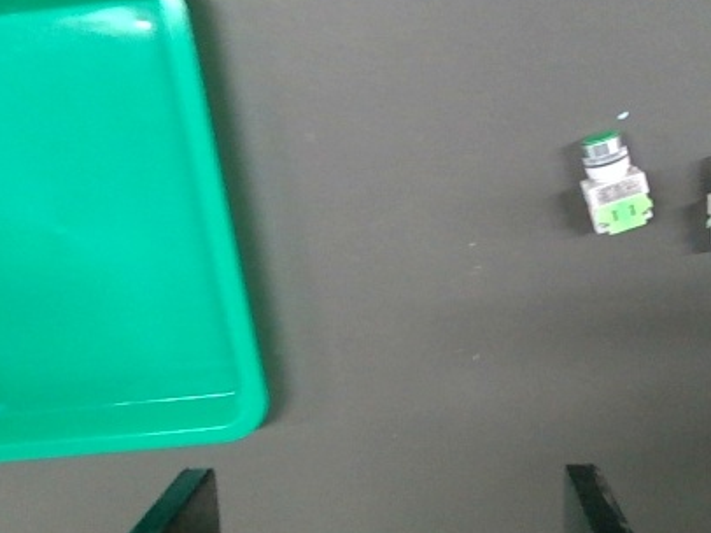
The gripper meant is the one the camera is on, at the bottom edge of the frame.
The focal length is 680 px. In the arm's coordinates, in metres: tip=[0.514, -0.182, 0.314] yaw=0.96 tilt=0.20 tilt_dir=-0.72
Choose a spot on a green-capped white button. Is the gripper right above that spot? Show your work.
Green-capped white button: pixel (613, 184)
Going straight down, the gripper lands at: (431, 222)
Error right in the picture ≈ 0.117 m
Error up in the picture ≈ 0.030 m
Picture right, in the arm's axes = (cos(yaw), sin(yaw)) = (cos(0.96), sin(0.96)) = (0.574, 0.819)
Picture up, in the arm's axes = (-sin(yaw), cos(yaw)) = (-0.819, 0.574)
Move = error right × picture right + error up × picture up = 0.117 × (0.574, 0.819) + 0.030 × (-0.819, 0.574) = (0.043, 0.113) m
Goal = tip + move = (0.514, -0.182) + (0.043, 0.113) = (0.557, -0.069) m
Distance to move = √(0.043² + 0.113²) = 0.121 m
Lined up (within 0.02 m)? 0.121 ≥ 0.02, so no
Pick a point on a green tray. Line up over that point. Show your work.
Green tray: pixel (46, 204)
Going straight down, the gripper lands at: (431, 222)
Error right in the picture ≈ -0.268 m
Error up in the picture ≈ 0.017 m
Picture right, in the arm's axes = (cos(yaw), sin(yaw)) = (cos(0.96), sin(0.96)) = (0.574, 0.819)
Picture up, in the arm's axes = (-sin(yaw), cos(yaw)) = (-0.819, 0.574)
Move = error right × picture right + error up × picture up = -0.268 × (0.574, 0.819) + 0.017 × (-0.819, 0.574) = (-0.168, -0.210) m
Goal = tip + move = (0.514, -0.182) + (-0.168, -0.210) = (0.346, -0.392) m
Distance to move = √((-0.168)² + (-0.210)²) = 0.269 m
Lined up before the move (within 0.02 m)? 0.269 ≥ 0.02, so no
